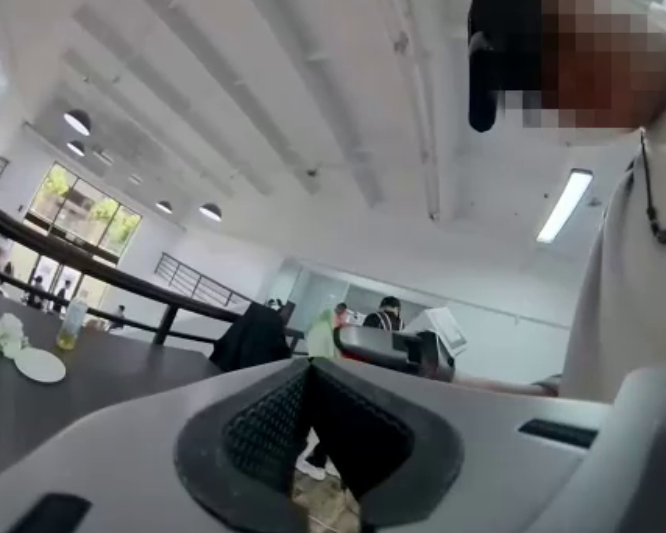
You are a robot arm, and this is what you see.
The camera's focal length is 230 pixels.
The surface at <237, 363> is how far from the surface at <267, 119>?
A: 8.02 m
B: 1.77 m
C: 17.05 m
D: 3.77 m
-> D
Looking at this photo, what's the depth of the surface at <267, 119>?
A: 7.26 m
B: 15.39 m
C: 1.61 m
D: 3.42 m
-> D
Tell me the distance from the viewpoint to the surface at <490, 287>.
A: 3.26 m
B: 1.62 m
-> A
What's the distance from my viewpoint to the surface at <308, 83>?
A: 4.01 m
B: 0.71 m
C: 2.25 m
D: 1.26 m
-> C
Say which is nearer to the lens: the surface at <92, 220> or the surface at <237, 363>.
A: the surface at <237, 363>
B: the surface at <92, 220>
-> A
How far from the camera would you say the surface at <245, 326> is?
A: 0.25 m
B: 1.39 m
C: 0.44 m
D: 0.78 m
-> B
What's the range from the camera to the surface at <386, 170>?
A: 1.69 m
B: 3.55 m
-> B
